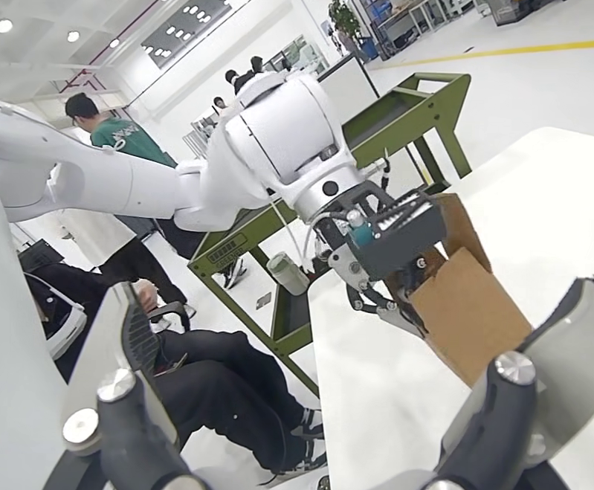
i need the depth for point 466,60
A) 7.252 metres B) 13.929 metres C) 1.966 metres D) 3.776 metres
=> D
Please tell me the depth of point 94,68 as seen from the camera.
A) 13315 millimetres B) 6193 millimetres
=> B
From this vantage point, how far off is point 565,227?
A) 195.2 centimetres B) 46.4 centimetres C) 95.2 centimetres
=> B
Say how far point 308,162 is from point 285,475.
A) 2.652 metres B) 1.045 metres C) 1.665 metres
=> B
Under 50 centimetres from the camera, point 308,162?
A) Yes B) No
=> A
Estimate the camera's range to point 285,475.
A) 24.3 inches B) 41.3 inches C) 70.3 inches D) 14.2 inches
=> B
